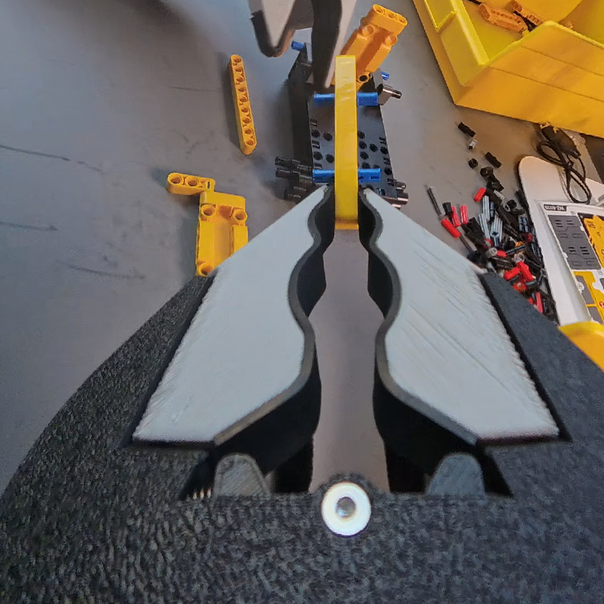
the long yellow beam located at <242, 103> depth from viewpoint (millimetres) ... 246
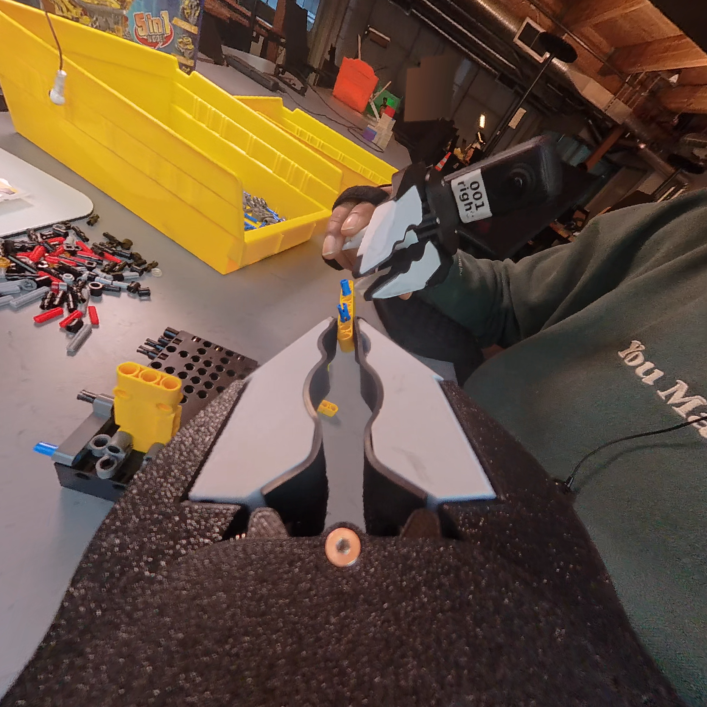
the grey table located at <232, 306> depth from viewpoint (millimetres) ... 287
